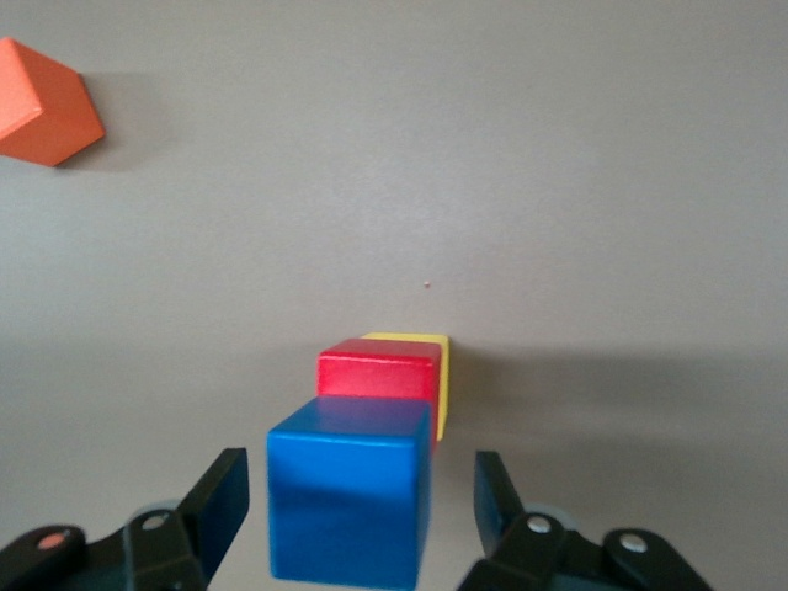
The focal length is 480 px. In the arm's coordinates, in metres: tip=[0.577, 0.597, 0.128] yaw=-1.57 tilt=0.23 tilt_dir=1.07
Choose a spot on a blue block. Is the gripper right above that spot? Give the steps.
Blue block: at (351, 500)
Where the gripper would land: (365, 470)
Error right in the picture ≈ 0.001 m
Error up in the picture ≈ -0.001 m
Picture right, in the arm's axes = (cos(yaw), sin(yaw)) = (cos(-1.57), sin(-1.57)) = (0.001, -1.000)
Picture up, in the arm's axes = (-sin(yaw), cos(yaw)) = (1.000, 0.001)
Move = error right × picture right + error up × picture up = 0.001 × (0.001, -1.000) + (-0.001) × (1.000, 0.001) = (-0.001, -0.001) m
Target = tip + move = (0.577, 0.597) + (-0.001, -0.001) = (0.576, 0.596) m
Distance to move = √((-0.001)² + (-0.001)²) = 0.001 m
Lined up (within 0.02 m)? 0.001 < 0.02, so yes
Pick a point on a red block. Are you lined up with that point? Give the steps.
Red block: at (379, 369)
Where the gripper would land: (365, 470)
Error right in the picture ≈ -0.002 m
Error up in the picture ≈ 0.030 m
Picture right, in the arm's axes = (cos(yaw), sin(yaw)) = (cos(-1.57), sin(-1.57)) = (0.001, -1.000)
Picture up, in the arm's axes = (-sin(yaw), cos(yaw)) = (1.000, 0.001)
Move = error right × picture right + error up × picture up = -0.002 × (0.001, -1.000) + 0.030 × (1.000, 0.001) = (0.030, 0.002) m
Target = tip + move = (0.577, 0.597) + (0.030, 0.002) = (0.607, 0.599) m
Distance to move = √(0.030² + 0.002²) = 0.030 m
Lined up (within 0.02 m)? 0.030 ≥ 0.02, so no
